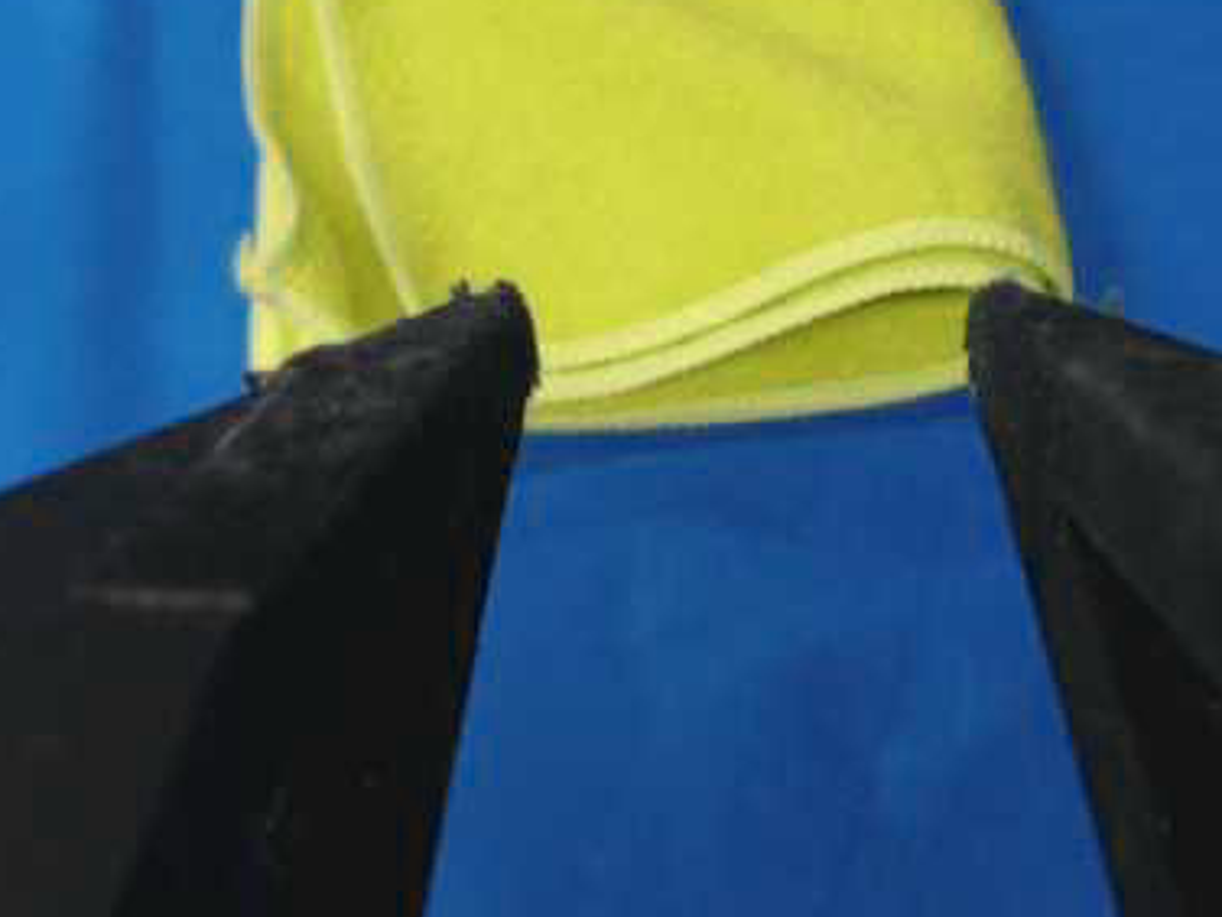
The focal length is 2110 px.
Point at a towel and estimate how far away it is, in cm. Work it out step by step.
Position in the image: (684, 76)
Edge pixels: (258, 176), (1016, 57)
Apparent size = sqrt((1016 - 258)^2 + (176 - 57)^2) = 767 px
Physical size: about 14.3 cm
Depth = focal length * physical size / apparent size = 2110 * 14.3 / 767 = 39.3 cm
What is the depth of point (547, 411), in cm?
36.4
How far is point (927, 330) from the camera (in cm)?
36.7
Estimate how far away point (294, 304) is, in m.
0.371
